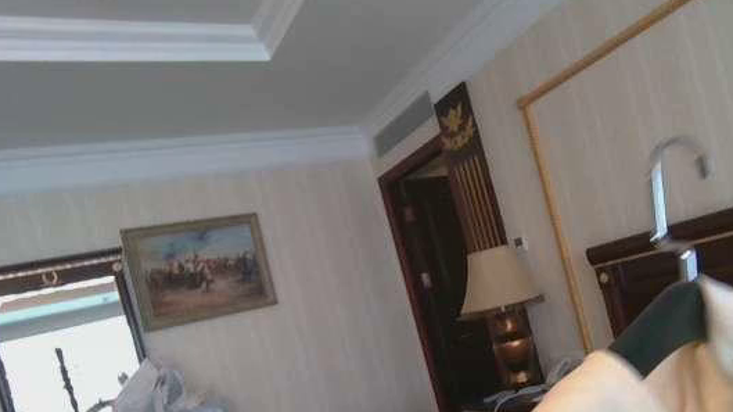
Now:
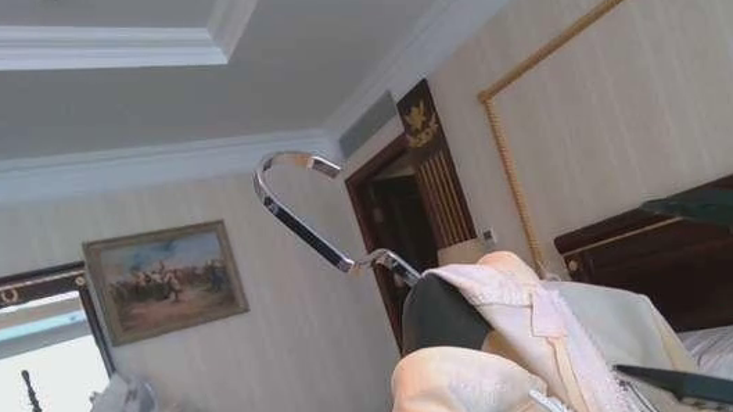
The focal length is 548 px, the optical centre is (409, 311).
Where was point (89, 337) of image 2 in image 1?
[121, 320]
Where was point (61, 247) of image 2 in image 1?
[100, 233]
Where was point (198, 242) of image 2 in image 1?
[232, 233]
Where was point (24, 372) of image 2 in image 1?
[58, 349]
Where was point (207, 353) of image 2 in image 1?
[234, 343]
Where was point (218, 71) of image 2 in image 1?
[260, 68]
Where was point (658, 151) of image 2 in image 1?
[699, 168]
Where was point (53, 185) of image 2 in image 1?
[95, 172]
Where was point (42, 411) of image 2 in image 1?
[73, 388]
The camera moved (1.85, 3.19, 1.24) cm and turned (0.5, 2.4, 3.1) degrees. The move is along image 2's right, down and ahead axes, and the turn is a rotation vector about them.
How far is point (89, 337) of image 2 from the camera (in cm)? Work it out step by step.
Same point in image 1: (121, 320)
Lens distortion: small
Corrected for the turn = (121, 320) rotated by (-0.5, -2.4, -3.1) degrees = (92, 342)
Shift in y = 342 - 337 = 5 px, too small to triangulate
Depth by eye ~ 295.5 cm
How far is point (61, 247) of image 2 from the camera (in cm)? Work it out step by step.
Same point in image 1: (100, 233)
Lens distortion: small
Corrected for the turn = (100, 233) rotated by (-0.5, -2.4, -3.1) degrees = (66, 254)
Shift in y = 254 - 247 = 7 px, too small to triangulate
Depth by eye ~ 298.6 cm
